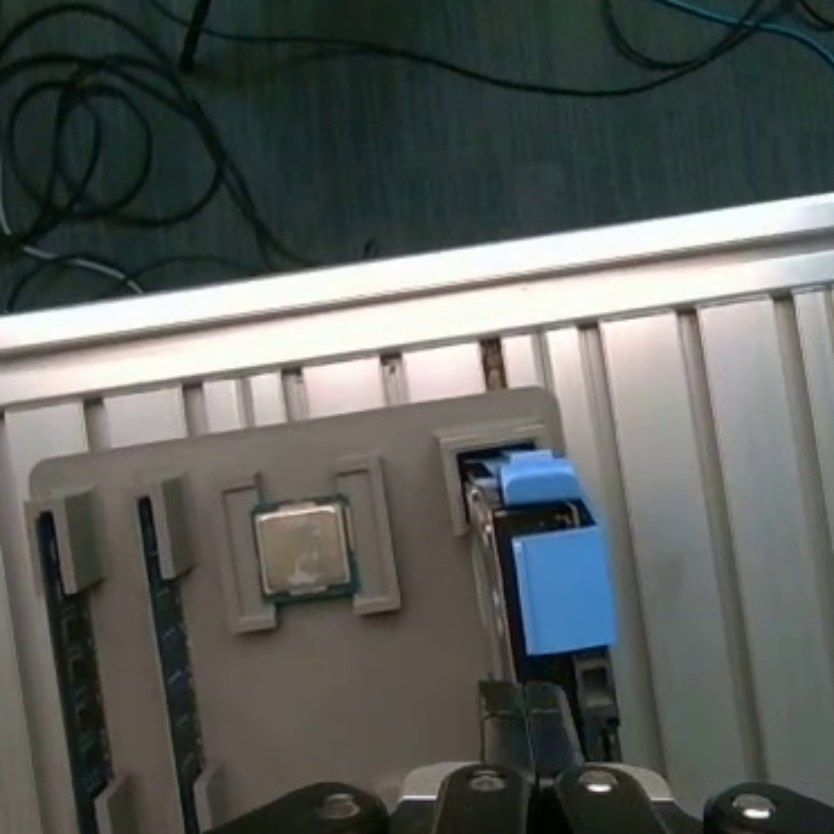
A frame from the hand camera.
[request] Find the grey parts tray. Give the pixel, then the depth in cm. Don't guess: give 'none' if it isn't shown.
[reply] [414, 446], 34.7 cm
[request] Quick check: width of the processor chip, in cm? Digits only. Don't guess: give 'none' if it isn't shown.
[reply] 3.3
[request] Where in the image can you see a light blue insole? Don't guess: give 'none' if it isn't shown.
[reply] none
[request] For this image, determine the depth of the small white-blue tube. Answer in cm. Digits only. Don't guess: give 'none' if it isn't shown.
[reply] none
